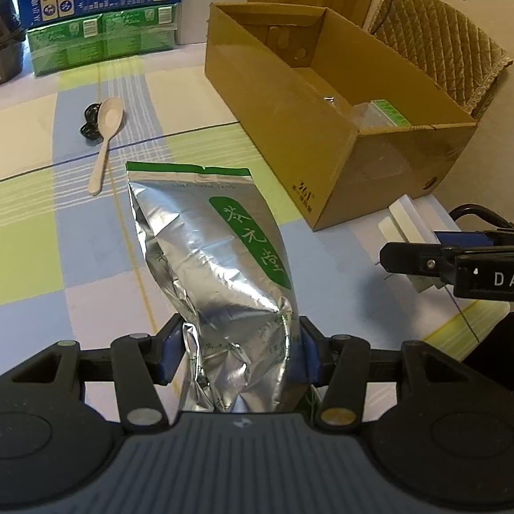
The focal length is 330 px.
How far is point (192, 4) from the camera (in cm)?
47.9
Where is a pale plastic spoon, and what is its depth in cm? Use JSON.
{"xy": [111, 108], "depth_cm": 38.3}
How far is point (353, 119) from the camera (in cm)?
40.3
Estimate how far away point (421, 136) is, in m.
0.267
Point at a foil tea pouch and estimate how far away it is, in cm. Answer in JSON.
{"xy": [205, 226], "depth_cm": 14.1}
